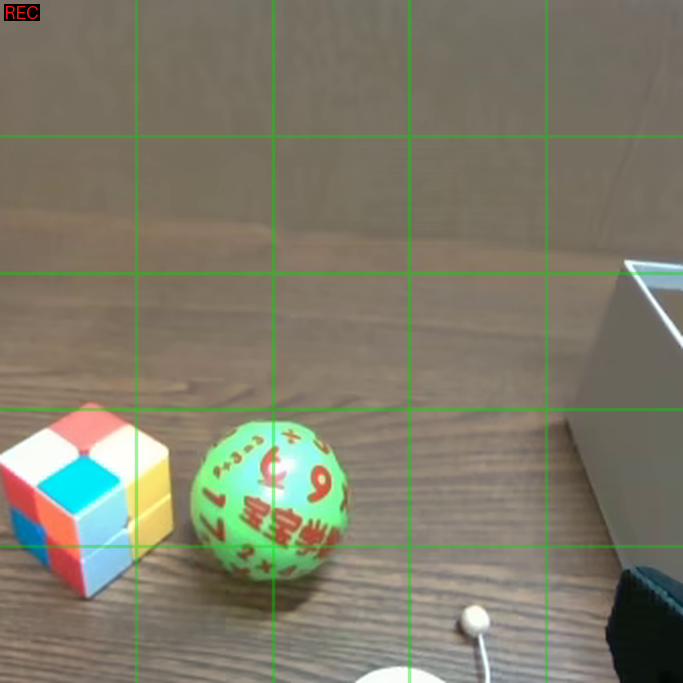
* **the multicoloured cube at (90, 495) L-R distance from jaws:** Left by 7.7 centimeters
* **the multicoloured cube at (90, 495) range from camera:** 25.1 centimeters
